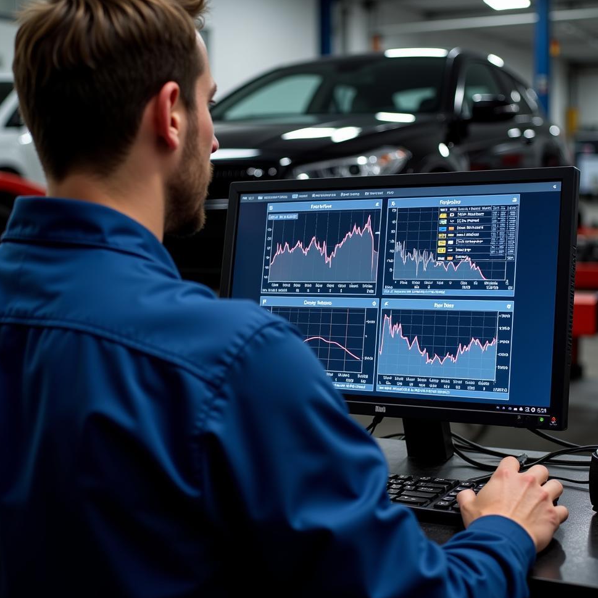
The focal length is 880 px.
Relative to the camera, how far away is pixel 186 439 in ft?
2.59

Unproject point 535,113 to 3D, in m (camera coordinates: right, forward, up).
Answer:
(1.84, 6.88, 1.44)

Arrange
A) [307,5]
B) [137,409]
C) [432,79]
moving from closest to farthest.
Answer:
[137,409] < [432,79] < [307,5]

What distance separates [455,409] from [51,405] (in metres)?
0.79

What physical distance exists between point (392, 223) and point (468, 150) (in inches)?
155

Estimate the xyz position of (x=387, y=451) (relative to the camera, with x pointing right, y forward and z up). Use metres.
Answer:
(0.17, 1.68, -0.29)

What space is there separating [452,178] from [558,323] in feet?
1.00

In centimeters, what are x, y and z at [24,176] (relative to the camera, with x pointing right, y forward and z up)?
(-239, 768, 107)

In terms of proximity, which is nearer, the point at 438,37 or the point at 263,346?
the point at 263,346

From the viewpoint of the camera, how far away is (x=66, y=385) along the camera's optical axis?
0.81m

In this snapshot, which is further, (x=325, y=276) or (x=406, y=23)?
(x=406, y=23)

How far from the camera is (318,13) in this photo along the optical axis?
1354 cm

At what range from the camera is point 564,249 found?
4.56 ft

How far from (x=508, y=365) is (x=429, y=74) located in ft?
13.9

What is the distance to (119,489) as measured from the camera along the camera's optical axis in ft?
2.58

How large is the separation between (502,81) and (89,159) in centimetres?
598

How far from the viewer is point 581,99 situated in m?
23.4

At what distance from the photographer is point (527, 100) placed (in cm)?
685

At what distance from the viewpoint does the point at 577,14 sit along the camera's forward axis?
15.8m

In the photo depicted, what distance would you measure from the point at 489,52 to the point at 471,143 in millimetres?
14759

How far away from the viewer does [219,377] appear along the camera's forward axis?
80 cm

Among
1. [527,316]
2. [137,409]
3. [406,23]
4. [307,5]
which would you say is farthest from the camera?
[406,23]
